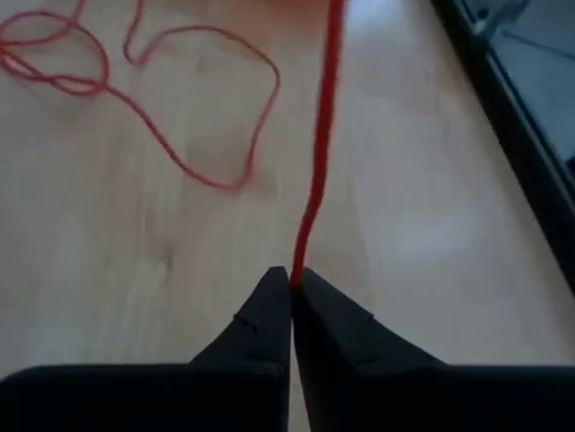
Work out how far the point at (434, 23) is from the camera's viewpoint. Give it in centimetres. 36.9cm
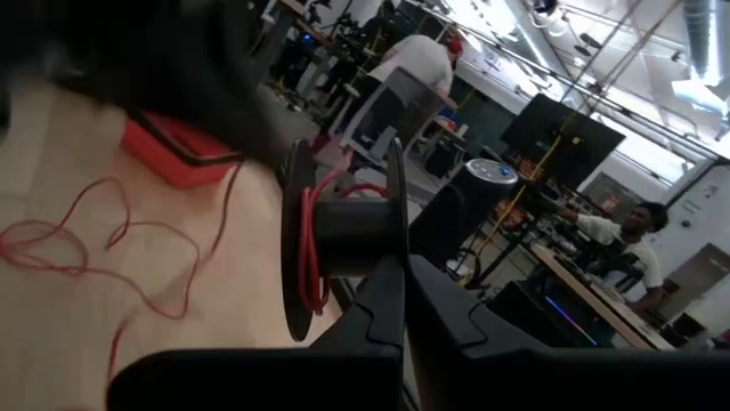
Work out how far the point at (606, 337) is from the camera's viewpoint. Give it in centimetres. 201.0cm
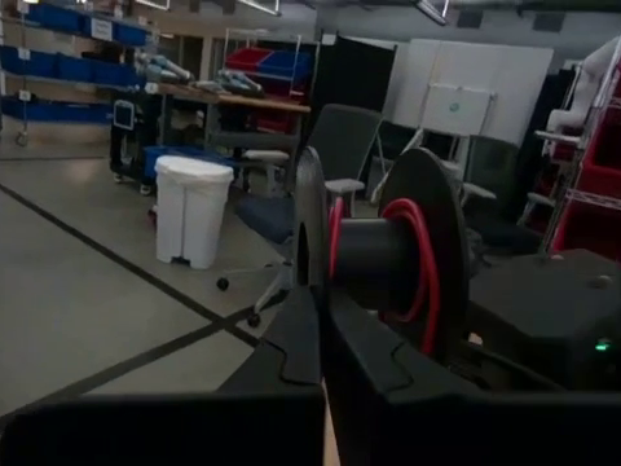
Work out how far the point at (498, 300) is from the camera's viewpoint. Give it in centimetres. 20.7cm
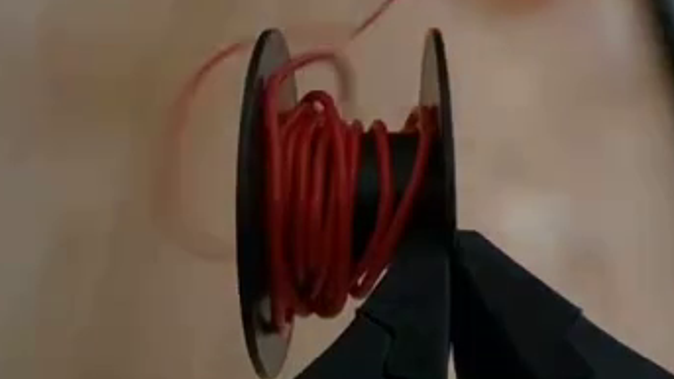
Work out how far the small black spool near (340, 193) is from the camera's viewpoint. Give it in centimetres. 11.0cm
